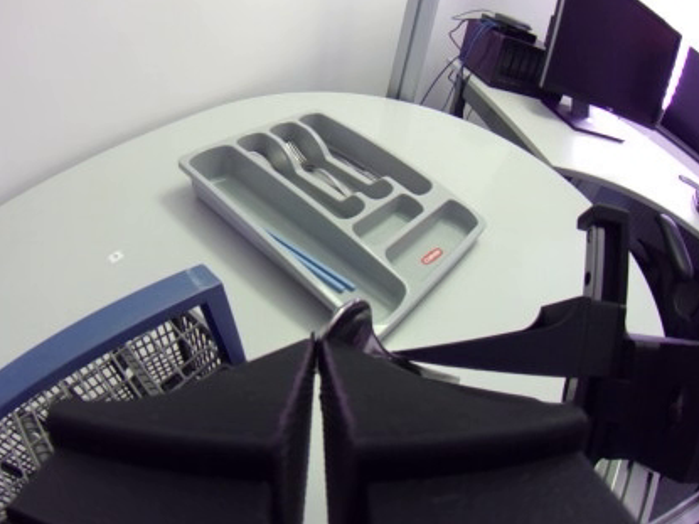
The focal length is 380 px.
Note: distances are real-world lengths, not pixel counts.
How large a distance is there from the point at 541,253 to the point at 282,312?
0.42 metres

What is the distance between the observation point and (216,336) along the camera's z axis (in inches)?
7.82

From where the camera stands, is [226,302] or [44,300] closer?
[226,302]

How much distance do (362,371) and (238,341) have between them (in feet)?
0.49

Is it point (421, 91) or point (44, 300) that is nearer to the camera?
point (44, 300)

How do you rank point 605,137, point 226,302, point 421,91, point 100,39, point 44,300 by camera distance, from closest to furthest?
point 226,302 → point 44,300 → point 100,39 → point 605,137 → point 421,91

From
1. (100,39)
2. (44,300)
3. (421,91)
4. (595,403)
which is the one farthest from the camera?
(421,91)

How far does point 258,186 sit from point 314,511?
41.3cm

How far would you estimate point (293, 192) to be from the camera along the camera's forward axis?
0.47 metres

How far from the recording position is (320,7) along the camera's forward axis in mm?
798

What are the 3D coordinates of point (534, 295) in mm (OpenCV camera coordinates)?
(263, 49, 496)

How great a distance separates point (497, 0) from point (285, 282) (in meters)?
1.72

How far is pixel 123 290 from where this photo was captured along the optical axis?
0.38 metres

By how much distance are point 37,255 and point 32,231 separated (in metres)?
0.06

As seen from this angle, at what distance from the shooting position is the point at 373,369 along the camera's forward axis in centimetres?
7.7

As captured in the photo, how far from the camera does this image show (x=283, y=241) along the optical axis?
1.566ft

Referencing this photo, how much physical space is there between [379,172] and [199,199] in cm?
28.6

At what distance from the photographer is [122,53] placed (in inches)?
19.34

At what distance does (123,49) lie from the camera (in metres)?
0.49

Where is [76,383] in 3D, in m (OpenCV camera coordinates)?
(-0.171, 0.080, 0.189)

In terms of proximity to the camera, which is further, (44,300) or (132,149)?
(132,149)

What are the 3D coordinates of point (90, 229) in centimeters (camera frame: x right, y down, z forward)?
(-35.2, -4.1, 43.4)

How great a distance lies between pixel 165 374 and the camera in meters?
0.22
